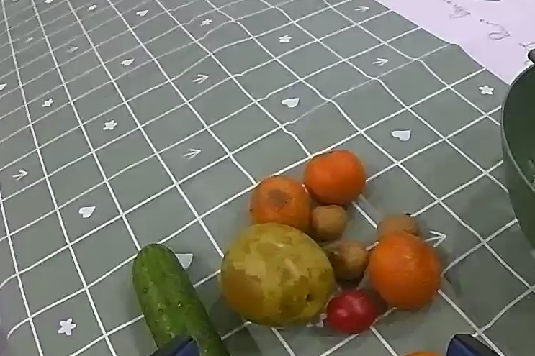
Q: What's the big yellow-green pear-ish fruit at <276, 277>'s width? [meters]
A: 0.065 meters.
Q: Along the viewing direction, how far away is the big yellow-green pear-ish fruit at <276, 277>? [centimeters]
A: 29.4 centimeters.
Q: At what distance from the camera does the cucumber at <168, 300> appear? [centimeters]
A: 31.4 centimeters.
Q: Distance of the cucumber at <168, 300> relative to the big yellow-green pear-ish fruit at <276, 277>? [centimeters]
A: 7.3 centimeters.
